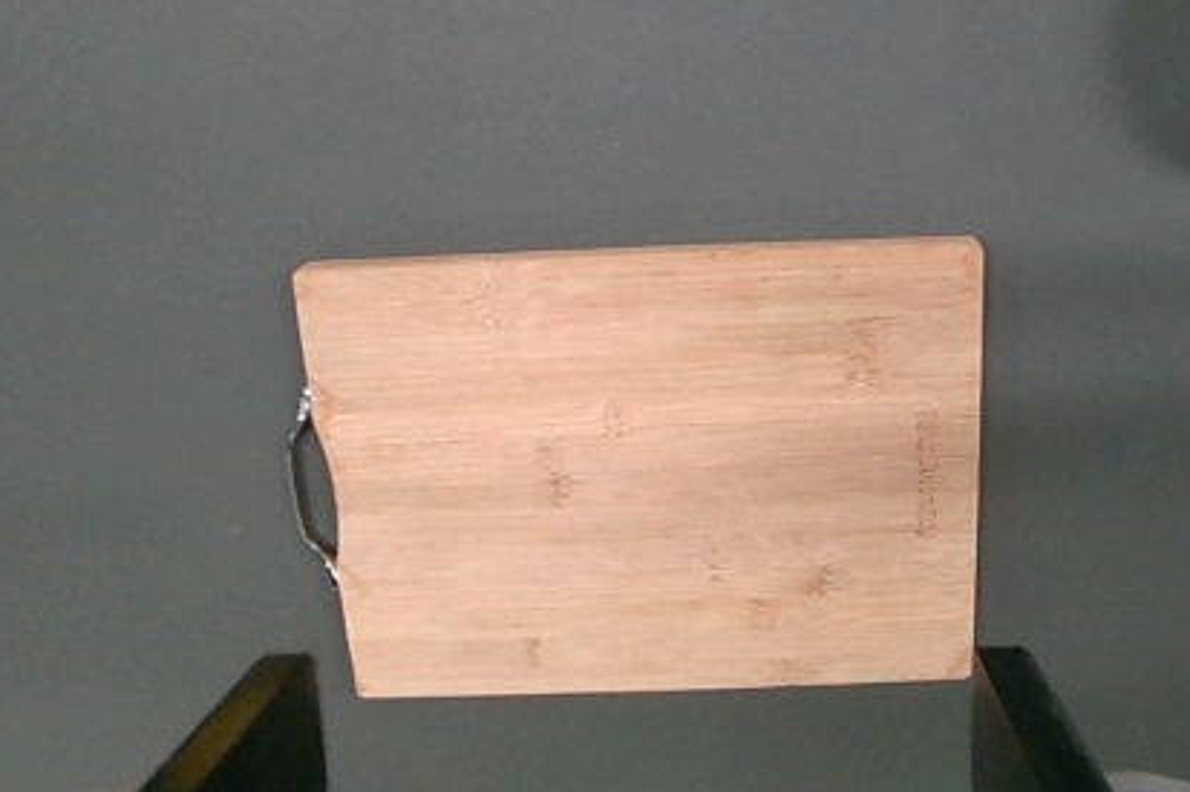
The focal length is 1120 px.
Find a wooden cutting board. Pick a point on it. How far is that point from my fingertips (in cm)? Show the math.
Where the fingertips would meet: at (650, 722), depth: about 16.4 cm
Wooden cutting board: at (626, 468), depth: about 56.2 cm
Forward = object depth - fingertip depth = 56.2 - 16.4 = 39.8 cm
Right of the fingertips: about -3.7 cm
Down from the fingertips: about 2.2 cm
Straight-line distance = sqrt(forward^2 + right^2 + down^2) = sqrt(39.8^2 + (-3.7)^2 + 2.2^2) = 40.0 cm
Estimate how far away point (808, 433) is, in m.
0.556
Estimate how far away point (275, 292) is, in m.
0.548
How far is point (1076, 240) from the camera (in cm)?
54.2
